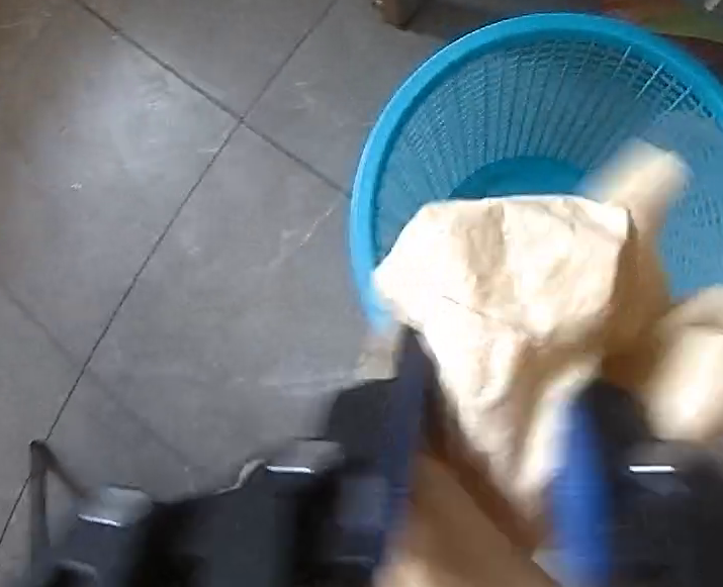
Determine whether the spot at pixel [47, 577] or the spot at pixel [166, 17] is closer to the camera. I'd say the spot at pixel [47, 577].
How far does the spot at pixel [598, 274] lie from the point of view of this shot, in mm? The depth is 99 millimetres.
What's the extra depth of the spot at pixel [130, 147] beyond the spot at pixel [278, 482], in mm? It's 494 millimetres farther away.
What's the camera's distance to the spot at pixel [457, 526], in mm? Maybe 101 millimetres.
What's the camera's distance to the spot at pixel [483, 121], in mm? Around 384 millimetres.
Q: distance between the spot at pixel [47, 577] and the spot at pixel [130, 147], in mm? Somewhere around 568 millimetres.
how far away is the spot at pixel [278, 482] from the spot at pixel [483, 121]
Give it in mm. Roughly 343 millimetres in a straight line.
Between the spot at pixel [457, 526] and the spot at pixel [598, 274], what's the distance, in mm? I get 50 millimetres.
